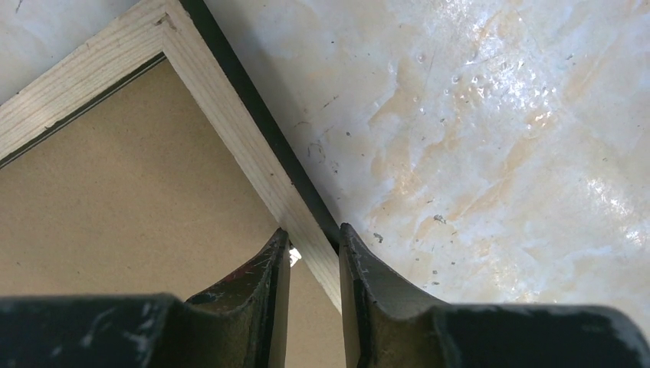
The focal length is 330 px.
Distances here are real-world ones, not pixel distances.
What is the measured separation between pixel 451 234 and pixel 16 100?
193 millimetres

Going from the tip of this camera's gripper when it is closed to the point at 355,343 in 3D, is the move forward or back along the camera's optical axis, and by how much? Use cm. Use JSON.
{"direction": "back", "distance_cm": 6.3}

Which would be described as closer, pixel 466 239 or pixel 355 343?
pixel 355 343

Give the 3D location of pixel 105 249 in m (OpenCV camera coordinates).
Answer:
(-0.110, 0.032, 0.164)

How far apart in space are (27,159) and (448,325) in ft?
0.61

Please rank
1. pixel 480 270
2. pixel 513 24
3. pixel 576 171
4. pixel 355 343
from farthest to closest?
1. pixel 480 270
2. pixel 576 171
3. pixel 513 24
4. pixel 355 343

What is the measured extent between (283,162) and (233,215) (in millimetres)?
39

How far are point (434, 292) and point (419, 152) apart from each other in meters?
0.08

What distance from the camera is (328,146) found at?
14.3 cm

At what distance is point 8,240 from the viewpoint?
0.544 feet

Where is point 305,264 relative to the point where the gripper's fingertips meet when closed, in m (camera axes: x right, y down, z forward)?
(-0.006, 0.018, 0.014)

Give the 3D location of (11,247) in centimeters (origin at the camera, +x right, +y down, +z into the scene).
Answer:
(-16.0, 3.1, 16.7)

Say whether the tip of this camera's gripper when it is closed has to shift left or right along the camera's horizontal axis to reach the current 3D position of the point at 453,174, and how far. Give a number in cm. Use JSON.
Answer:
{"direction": "right", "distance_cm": 6.0}

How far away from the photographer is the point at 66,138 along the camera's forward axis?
0.14 m

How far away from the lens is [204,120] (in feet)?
0.44

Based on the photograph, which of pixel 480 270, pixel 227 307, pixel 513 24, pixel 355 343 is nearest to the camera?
pixel 227 307

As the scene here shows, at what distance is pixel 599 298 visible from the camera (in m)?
0.17

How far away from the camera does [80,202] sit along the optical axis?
0.504 feet

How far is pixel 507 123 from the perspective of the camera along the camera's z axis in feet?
0.43

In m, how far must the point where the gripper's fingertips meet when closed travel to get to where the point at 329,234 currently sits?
0.006

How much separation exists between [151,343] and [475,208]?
0.480ft

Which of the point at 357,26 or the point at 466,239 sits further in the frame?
the point at 466,239

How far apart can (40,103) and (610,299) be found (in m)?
0.28

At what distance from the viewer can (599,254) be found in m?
0.16

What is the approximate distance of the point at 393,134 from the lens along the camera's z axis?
5.45 inches

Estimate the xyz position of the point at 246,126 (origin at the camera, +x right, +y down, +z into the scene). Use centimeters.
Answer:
(-3.0, -2.3, 12.7)

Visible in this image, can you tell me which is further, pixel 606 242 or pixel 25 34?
pixel 606 242
